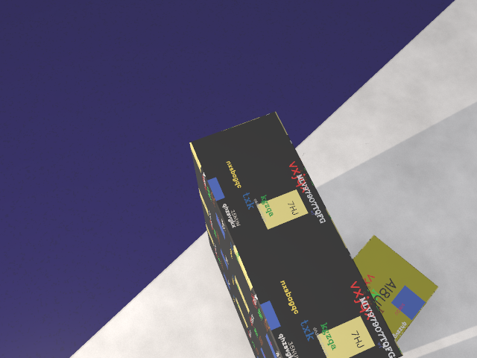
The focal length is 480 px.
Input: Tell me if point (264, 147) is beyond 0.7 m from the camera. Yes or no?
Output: No.
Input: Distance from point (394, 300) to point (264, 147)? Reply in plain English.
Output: distance from point (264, 147) to point (394, 300) is roughly 0.24 m
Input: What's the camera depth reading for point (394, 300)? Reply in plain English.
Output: Along the camera's viewing axis, point (394, 300) is 0.45 m out.
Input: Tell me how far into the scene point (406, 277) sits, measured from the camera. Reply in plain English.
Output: The distance between the lens and point (406, 277) is 0.45 m.
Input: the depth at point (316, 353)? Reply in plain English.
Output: The estimated depth of point (316, 353) from the camera is 0.25 m.
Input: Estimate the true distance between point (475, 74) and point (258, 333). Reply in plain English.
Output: Point (475, 74) and point (258, 333) are 0.44 m apart.
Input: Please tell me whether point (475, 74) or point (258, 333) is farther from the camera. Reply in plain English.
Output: Checking point (475, 74) against point (258, 333), the farther from the camera turns out to be point (475, 74).
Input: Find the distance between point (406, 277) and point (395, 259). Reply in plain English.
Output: A string stretched from point (406, 277) to point (395, 259) would measure 0.02 m.
